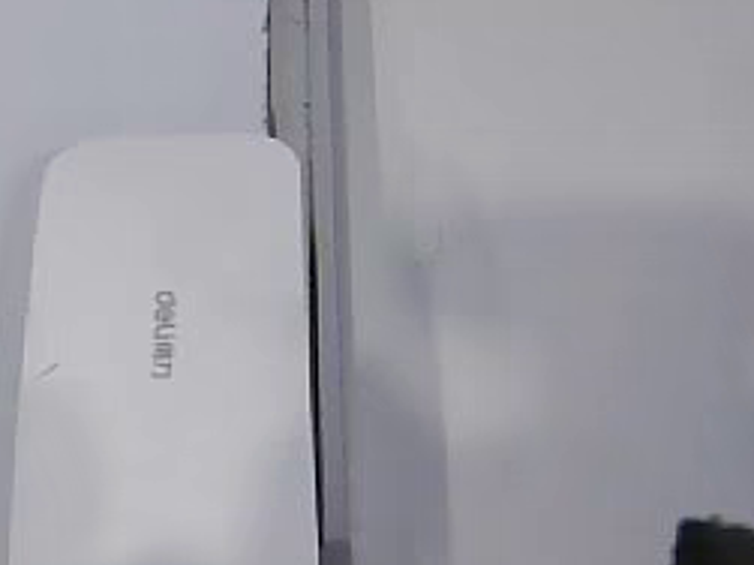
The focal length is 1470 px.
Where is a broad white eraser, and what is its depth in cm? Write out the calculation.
Pixel: (169, 467)
Edge pixels: (19, 401), (310, 401)
Apparent span = 310 - 19 = 291 px
Physical span ≈ 6.0 cm
Distance from the camera = focal length × physical span / apparent span = 1470 × 6.0 / 291 = 30.3 cm
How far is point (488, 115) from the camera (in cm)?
40.7
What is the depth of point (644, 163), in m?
0.399
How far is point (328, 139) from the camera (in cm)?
39.3
